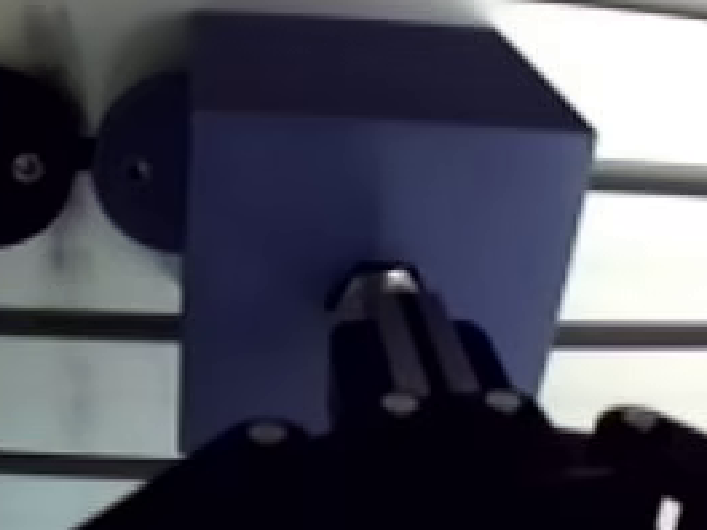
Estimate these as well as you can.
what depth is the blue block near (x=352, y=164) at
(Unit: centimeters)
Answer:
18.1 centimeters from the camera.
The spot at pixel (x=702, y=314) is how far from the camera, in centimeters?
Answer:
It's about 29.6 centimeters away.
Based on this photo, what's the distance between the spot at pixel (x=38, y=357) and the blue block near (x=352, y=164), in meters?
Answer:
Approximately 0.133 meters.
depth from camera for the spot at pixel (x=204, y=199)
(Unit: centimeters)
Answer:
Somewhere near 18.0 centimeters.
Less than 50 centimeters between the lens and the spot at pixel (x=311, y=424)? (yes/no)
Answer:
Yes.
